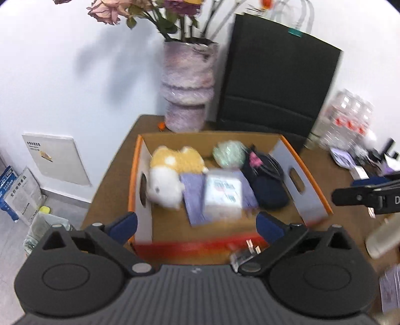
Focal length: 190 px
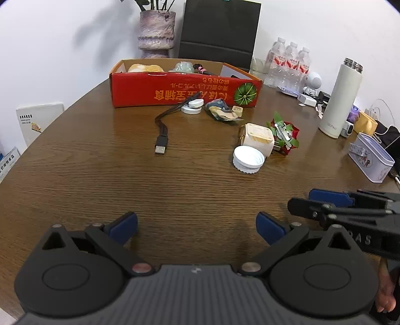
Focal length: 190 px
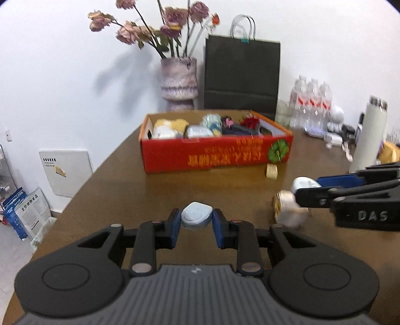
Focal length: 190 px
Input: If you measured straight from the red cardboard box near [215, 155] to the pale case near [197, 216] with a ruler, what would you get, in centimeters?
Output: 22.6cm
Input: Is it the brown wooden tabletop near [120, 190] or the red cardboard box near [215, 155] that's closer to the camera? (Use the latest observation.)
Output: the brown wooden tabletop
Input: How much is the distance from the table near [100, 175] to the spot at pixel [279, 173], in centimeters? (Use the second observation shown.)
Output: 22.9cm
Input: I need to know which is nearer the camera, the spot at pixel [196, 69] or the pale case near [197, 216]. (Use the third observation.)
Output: the pale case near [197, 216]
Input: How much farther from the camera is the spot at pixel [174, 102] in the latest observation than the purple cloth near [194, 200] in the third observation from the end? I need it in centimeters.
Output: 28.8cm
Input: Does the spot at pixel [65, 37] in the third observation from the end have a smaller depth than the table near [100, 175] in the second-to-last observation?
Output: no
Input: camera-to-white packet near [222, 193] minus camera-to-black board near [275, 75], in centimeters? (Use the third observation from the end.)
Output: -5.2cm
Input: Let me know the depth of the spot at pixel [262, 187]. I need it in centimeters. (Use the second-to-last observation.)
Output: 21.4cm
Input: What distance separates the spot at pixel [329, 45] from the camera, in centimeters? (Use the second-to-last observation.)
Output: 56.1cm
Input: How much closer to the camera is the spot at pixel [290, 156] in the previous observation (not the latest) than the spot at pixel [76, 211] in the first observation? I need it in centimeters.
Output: 78.9cm
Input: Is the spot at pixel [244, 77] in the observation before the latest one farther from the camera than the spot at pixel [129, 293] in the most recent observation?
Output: yes
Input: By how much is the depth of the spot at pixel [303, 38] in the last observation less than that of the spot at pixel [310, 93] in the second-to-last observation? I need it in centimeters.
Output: 15.3cm
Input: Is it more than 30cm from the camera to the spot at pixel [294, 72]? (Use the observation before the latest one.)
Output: yes
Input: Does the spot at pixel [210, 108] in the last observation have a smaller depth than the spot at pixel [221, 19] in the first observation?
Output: no
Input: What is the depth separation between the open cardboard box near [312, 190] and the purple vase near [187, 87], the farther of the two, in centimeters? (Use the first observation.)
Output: 6.9cm
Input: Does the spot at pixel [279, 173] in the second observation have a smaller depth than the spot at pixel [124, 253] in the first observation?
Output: no
